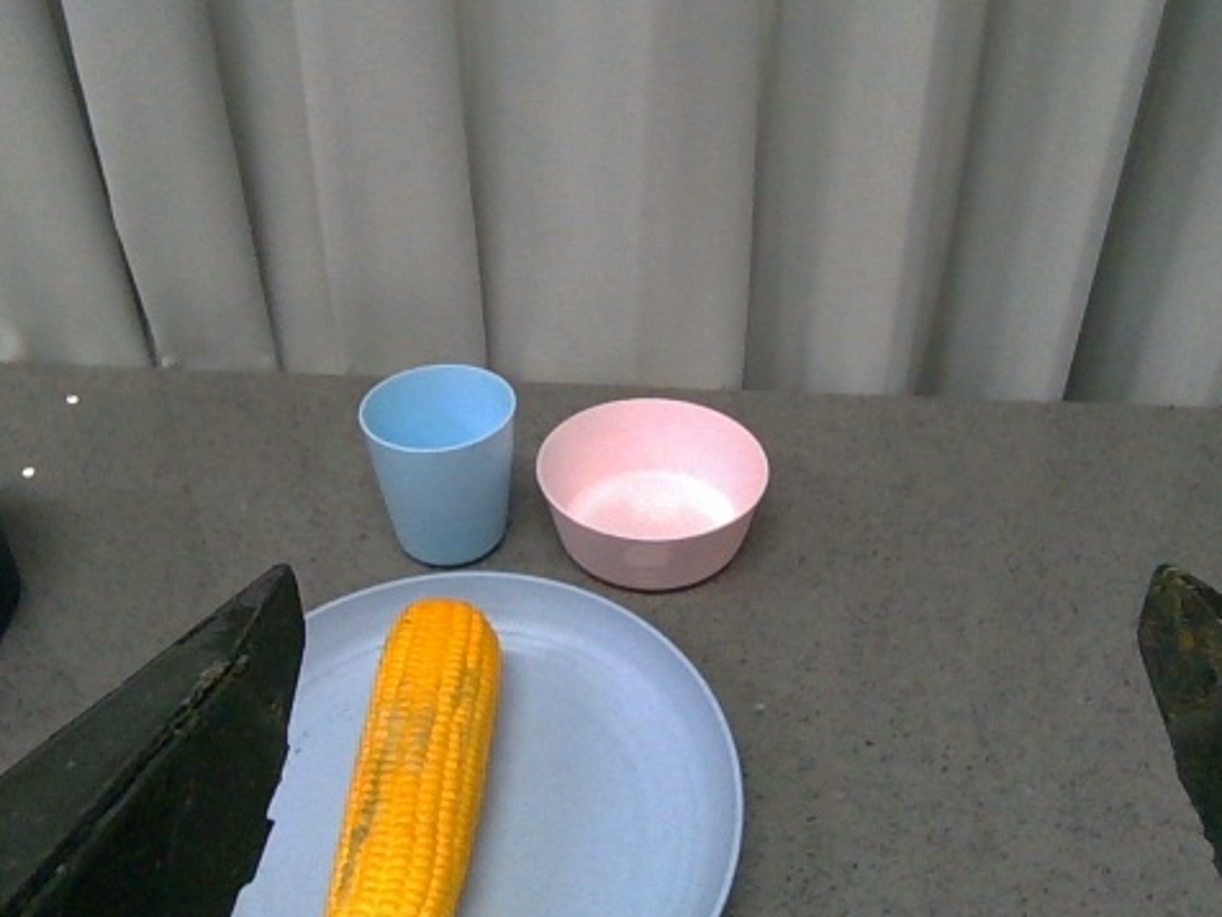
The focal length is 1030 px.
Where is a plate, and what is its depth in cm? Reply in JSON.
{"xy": [607, 848], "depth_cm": 38.6}
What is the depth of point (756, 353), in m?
0.702
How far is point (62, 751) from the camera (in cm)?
7.3
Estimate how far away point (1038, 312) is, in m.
0.654
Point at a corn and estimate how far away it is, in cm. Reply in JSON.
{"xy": [424, 746], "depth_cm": 37.5}
